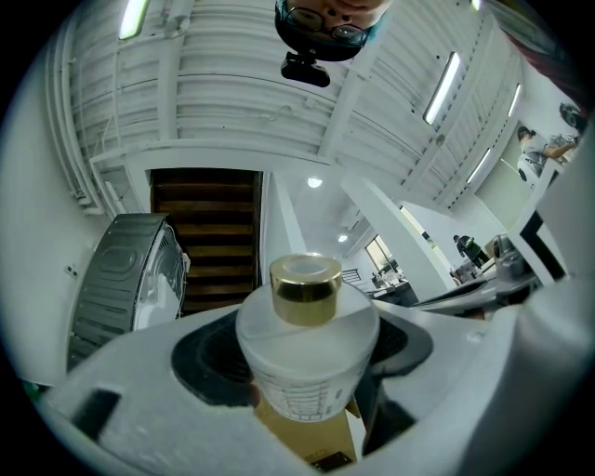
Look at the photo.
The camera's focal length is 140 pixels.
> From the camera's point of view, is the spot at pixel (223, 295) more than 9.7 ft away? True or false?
false
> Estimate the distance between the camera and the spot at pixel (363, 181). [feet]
4.0
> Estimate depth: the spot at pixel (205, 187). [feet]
4.3
